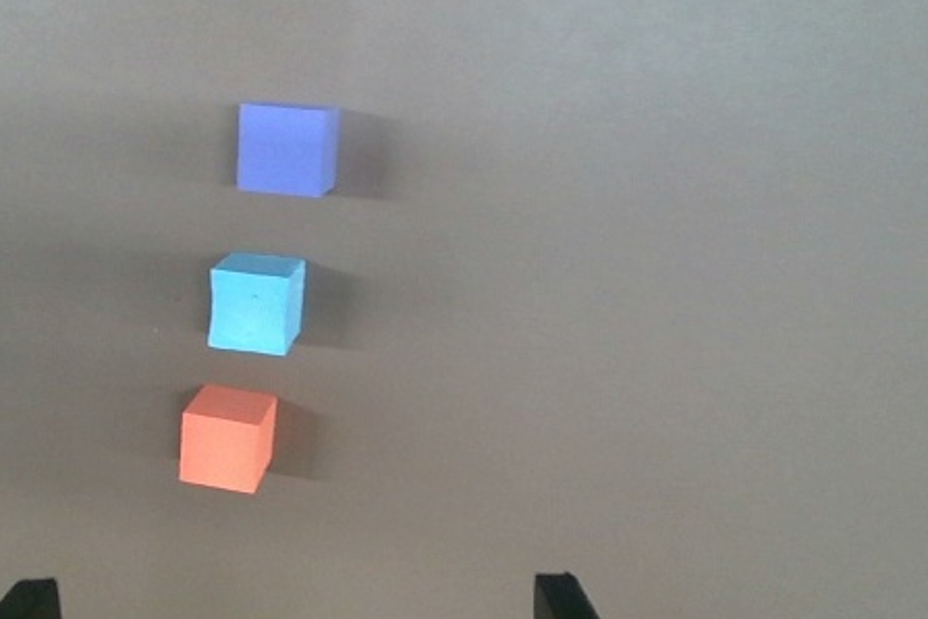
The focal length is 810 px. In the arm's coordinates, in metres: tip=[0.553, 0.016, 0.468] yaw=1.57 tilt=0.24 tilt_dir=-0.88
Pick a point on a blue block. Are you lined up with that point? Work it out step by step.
Blue block: pixel (289, 142)
Going straight down, the gripper lands at: (444, 213)
Offset right in the picture ~ -0.103 m
Offset up in the picture ~ 0.058 m
Picture right, in the arm's axes = (cos(yaw), sin(yaw)) = (cos(1.57), sin(1.57)) = (0.001, 1.000)
Picture up, in the arm's axes = (-sin(yaw), cos(yaw)) = (-1.000, 0.001)
Move = offset right * picture right + offset up * picture up = -0.103 * (0.001, 1.000) + 0.058 * (-1.000, 0.001) = (-0.058, -0.103) m
New position = tip + move = (0.553, 0.016) + (-0.058, -0.103) = (0.495, -0.087) m
Distance to move = sqrt((-0.058)**2 + (-0.103)**2) = 0.118 m
Lined up (within 0.02 m)? 0.118 >= 0.02, so no
